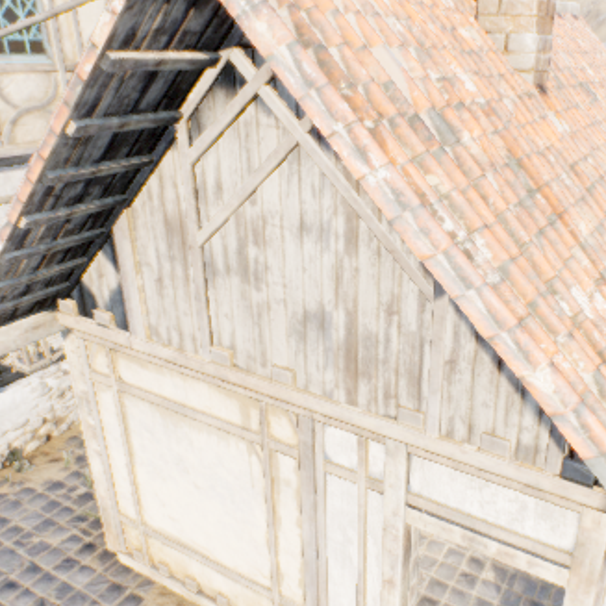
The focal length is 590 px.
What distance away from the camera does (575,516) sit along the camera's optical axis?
3.50 m

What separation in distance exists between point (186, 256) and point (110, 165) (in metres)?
0.84

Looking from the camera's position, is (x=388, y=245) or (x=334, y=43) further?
(x=388, y=245)

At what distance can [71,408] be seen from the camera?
954 cm

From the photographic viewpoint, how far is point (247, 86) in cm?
370

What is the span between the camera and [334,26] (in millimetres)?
2953

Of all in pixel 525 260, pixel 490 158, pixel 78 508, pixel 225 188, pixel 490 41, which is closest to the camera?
pixel 525 260

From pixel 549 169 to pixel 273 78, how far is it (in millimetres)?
1874

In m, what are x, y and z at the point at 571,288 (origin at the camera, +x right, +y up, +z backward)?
(1.44, 0.08, -2.97)

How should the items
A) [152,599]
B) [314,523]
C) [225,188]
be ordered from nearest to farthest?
[225,188]
[314,523]
[152,599]

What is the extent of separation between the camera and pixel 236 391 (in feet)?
16.2

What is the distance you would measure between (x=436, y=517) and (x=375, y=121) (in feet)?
9.46

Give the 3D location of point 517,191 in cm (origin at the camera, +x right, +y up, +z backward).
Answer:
(123, 64, -322)

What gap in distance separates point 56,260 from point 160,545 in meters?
3.34

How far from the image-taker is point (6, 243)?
432cm

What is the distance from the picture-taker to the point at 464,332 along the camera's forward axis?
3.37m

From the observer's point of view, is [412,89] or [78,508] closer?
[412,89]

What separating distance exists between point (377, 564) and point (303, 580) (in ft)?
3.15

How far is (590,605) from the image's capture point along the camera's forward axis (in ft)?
11.7

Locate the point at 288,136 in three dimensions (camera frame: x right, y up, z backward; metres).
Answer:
(-0.07, 1.01, -3.66)

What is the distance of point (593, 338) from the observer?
2818 millimetres

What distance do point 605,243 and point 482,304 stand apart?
6.03 feet

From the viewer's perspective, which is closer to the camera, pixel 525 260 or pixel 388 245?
pixel 525 260
